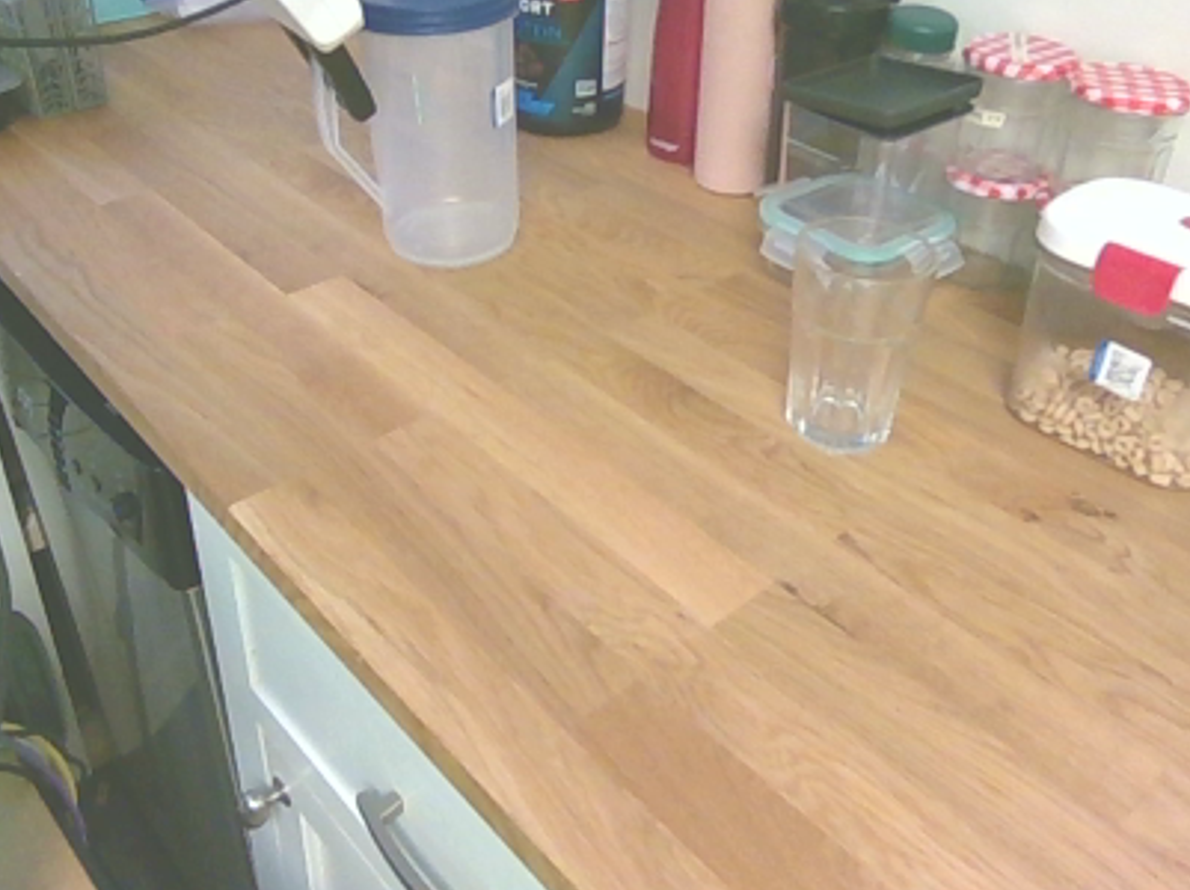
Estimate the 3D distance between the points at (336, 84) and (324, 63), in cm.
2.0
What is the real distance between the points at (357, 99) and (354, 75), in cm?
2.0
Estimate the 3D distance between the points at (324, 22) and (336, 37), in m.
0.013
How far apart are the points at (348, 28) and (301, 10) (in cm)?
3.3
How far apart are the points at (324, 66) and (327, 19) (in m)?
0.101
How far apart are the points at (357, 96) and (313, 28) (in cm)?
13.2
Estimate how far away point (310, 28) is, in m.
0.721
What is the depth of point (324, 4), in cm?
71.9
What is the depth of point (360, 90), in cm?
85.1
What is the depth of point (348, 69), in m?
0.835
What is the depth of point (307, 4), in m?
0.714
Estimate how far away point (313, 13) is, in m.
0.718
